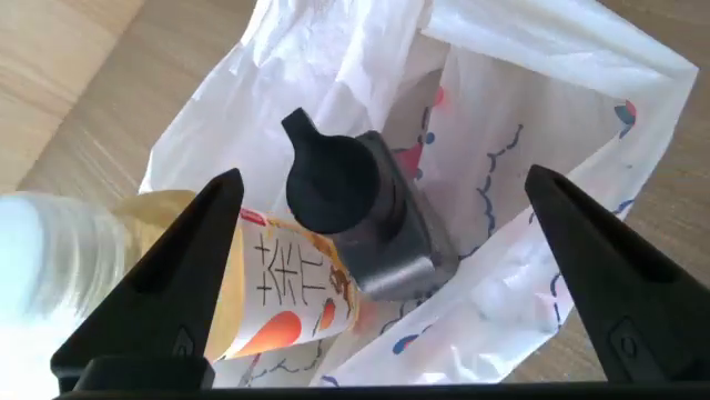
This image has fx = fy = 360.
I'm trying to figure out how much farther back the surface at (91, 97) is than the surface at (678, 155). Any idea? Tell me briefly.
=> Depth-wise, the surface at (91, 97) exceeds the surface at (678, 155) by 8.0in.
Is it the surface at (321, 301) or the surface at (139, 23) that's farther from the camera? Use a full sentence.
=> Comparing how far the surface at (321, 301) and the surface at (139, 23) are from the camera, the farther is the surface at (139, 23).
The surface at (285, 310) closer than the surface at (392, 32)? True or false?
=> true
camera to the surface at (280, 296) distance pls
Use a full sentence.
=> Along the camera's viewing axis, the surface at (280, 296) is 6.0in out.
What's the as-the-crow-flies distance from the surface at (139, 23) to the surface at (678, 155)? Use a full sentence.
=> The real-world distance between the surface at (139, 23) and the surface at (678, 155) is approximately 19.1in.
